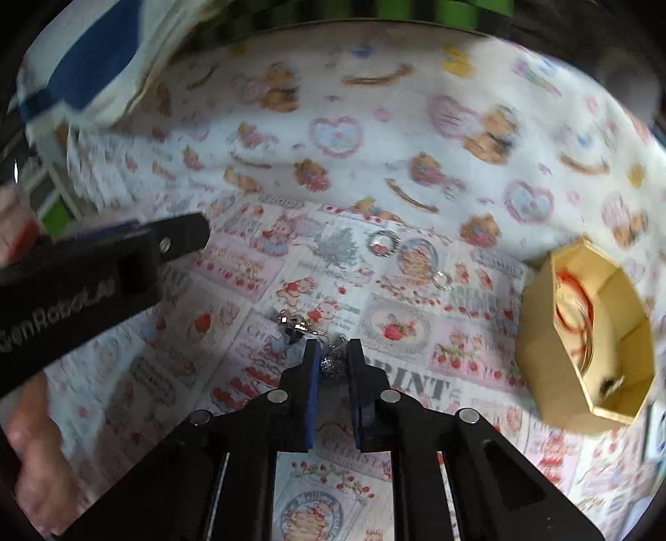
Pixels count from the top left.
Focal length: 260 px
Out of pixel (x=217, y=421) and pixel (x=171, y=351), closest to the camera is pixel (x=217, y=421).
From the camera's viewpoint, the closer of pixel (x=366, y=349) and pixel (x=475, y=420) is pixel (x=475, y=420).
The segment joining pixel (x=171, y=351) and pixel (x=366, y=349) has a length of 4.7 inches.
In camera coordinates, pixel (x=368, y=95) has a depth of 4.6 inches.
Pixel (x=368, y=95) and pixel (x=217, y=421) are 6.5 inches apart.
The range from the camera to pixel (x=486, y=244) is 6.4 inches.
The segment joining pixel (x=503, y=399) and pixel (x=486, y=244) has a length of 4.3 inches.
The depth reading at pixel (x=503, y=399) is 4.2 inches.
